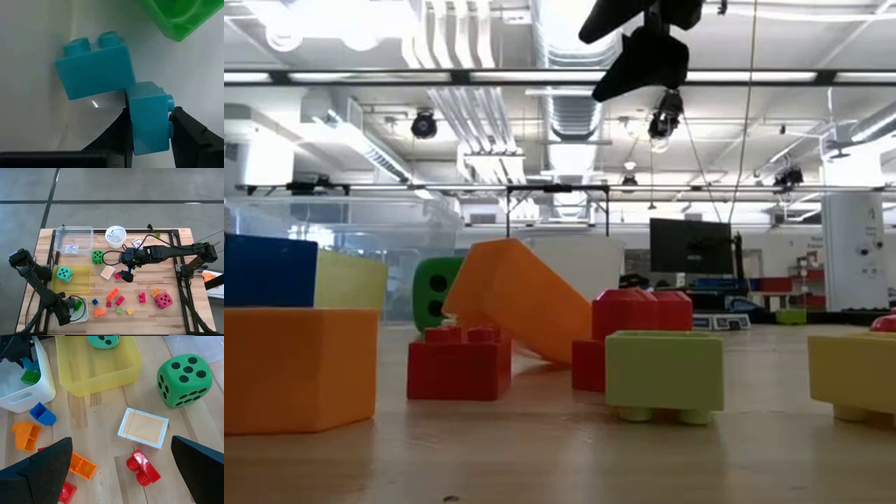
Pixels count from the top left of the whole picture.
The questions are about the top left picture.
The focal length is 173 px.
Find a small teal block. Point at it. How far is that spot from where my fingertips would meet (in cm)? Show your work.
Where the fingertips would meet: at (149, 114), depth: about 11.0 cm
Small teal block: at (147, 117), depth: about 8.4 cm
Forward = object depth - fingertip depth = 8.4 - 11.0 = -2.6 cm
Right of the fingertips: about -0.3 cm
Down from the fingertips: about -0.3 cm
Total distance = sqrt(forward^2 + right^2 + down^2) = sqrt((-2.6)^2 + (-0.3)^2 + (-0.3)^2) = 2.6 cm
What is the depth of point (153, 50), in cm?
10.9
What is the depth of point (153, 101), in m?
0.083
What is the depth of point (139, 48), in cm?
10.8
